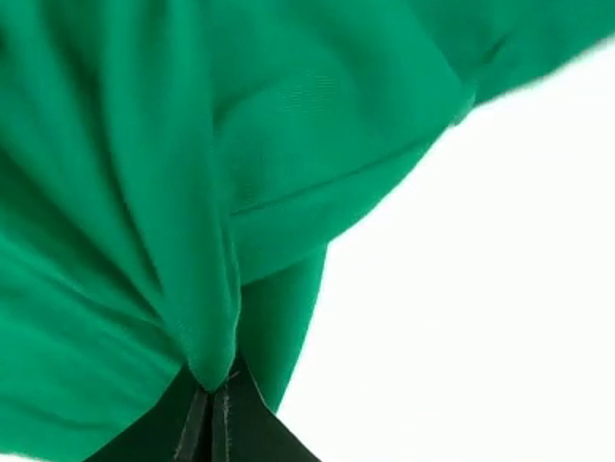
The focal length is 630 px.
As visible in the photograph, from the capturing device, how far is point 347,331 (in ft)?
0.678

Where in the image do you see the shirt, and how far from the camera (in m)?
(127, 184), 0.153 m

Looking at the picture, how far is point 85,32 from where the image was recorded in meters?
0.159

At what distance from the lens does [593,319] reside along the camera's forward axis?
205 mm

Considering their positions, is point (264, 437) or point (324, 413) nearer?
point (264, 437)

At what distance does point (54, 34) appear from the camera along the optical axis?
0.157 meters

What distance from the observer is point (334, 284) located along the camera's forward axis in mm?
206

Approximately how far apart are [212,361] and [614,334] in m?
0.137

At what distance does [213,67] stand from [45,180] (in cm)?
5.4

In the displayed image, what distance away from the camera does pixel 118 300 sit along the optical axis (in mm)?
161

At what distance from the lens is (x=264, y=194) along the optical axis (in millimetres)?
155

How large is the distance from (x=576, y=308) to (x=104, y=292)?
14.5 centimetres

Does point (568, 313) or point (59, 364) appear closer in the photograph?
point (59, 364)

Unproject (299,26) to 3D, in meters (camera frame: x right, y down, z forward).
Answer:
(-0.002, -0.047, 0.151)

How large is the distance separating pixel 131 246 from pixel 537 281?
12.6 centimetres

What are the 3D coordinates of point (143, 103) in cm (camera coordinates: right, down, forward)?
(-4.0, -3.1, 15.2)

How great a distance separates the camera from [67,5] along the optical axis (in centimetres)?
15.8

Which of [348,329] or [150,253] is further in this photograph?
[348,329]
